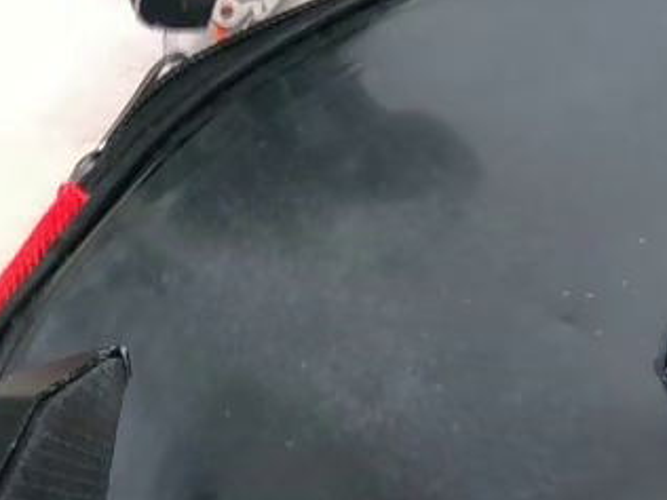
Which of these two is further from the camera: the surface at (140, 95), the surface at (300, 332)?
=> the surface at (140, 95)
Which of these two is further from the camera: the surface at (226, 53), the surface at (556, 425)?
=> the surface at (226, 53)
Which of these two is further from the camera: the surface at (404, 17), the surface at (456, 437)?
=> the surface at (404, 17)
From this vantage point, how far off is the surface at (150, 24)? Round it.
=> 0.13 meters
